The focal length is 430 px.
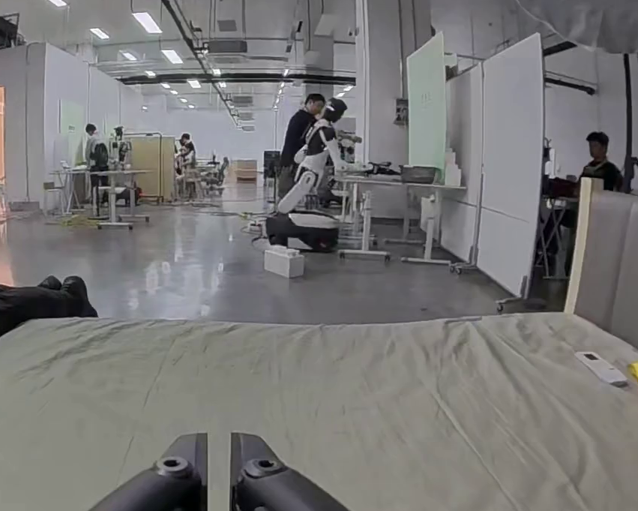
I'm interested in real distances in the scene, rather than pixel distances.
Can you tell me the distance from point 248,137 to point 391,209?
2.933 meters

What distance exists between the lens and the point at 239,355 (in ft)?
2.681

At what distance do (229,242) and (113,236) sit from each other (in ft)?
4.578

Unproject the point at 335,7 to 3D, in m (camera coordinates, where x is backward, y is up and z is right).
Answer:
(-6.581, 4.192, 0.465)

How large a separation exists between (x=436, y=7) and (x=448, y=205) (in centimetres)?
375.3

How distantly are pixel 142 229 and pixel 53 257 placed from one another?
5.067 ft

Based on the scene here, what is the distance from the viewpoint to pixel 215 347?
845mm

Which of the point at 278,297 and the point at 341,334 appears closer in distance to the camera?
the point at 341,334

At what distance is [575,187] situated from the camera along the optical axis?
11.507 feet

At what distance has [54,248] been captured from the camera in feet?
12.367

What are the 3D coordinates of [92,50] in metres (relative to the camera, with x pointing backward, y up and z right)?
(-6.294, 3.733, -3.869)

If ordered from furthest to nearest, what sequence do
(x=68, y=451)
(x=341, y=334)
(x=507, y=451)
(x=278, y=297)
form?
(x=278, y=297)
(x=341, y=334)
(x=507, y=451)
(x=68, y=451)

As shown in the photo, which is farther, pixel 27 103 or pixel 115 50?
pixel 115 50

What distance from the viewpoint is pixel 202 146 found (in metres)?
6.888

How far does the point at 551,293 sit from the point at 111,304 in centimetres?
329.6

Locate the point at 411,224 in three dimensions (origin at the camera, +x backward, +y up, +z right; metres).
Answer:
(-5.473, 0.387, 1.196)

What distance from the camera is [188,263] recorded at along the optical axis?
11.628ft

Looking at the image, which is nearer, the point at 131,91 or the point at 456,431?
the point at 456,431

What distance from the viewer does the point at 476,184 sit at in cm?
358.1

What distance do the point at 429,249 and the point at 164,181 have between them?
451.9 centimetres

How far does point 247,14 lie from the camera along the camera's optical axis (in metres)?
6.984

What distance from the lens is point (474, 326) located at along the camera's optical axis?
3.452 feet

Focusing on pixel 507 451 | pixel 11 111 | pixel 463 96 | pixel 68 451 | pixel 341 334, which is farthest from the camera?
pixel 11 111
